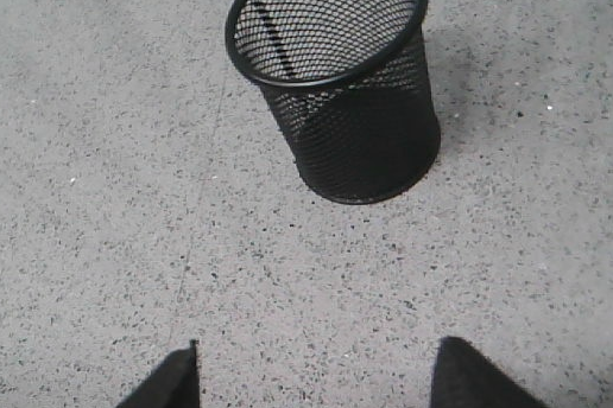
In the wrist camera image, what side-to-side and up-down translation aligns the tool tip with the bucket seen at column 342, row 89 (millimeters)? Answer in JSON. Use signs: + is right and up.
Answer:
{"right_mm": 12, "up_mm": 41}
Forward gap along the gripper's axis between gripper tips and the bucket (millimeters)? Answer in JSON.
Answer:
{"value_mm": 142}
